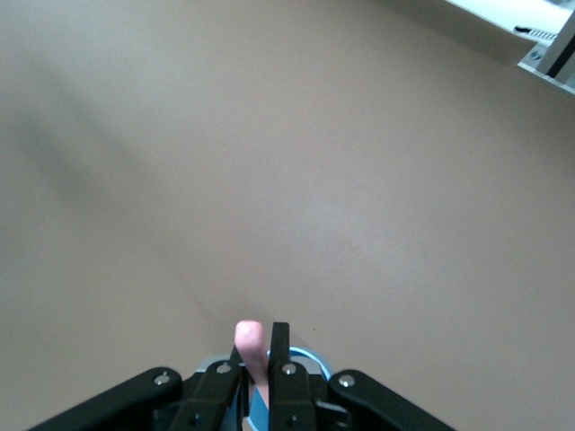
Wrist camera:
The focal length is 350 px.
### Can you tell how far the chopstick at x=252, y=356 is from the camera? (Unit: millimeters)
128mm

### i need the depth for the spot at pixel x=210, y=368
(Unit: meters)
0.118m

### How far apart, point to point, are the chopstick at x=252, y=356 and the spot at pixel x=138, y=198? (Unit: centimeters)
42.7cm

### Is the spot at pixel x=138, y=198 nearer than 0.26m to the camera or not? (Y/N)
N

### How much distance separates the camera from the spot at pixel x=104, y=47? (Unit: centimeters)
60.6cm

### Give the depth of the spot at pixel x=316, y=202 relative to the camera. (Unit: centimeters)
43.9cm

